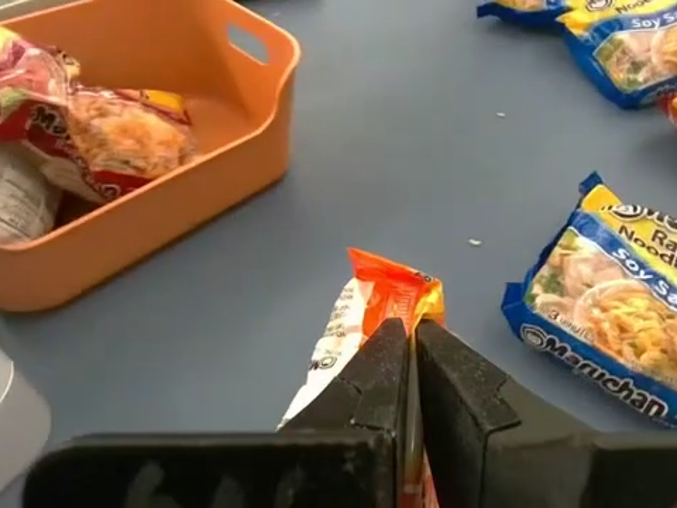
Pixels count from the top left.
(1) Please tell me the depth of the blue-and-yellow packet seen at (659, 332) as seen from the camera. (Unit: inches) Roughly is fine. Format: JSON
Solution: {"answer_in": 7}
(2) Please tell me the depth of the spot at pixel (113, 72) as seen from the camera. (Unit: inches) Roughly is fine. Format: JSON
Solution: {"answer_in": 12}
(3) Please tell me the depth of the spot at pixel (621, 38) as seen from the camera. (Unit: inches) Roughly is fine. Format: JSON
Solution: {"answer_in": 13}
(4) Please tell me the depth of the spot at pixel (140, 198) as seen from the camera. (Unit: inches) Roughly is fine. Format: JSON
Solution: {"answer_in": 9}
